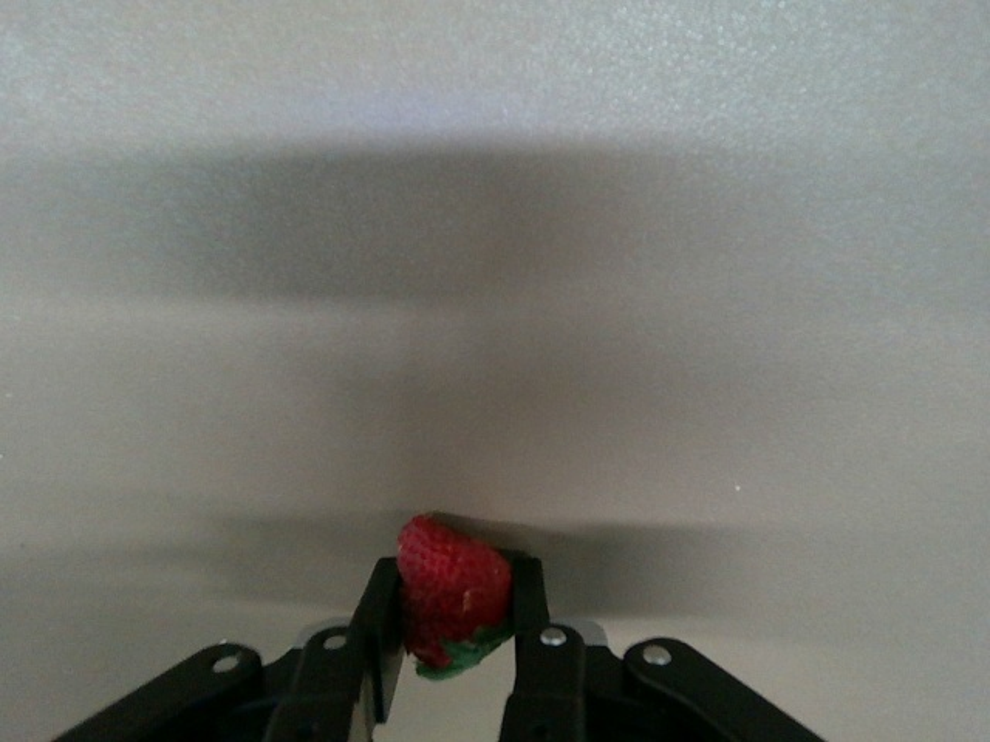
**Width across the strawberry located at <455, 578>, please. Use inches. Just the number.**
1.0

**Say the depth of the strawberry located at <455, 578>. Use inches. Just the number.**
5.5

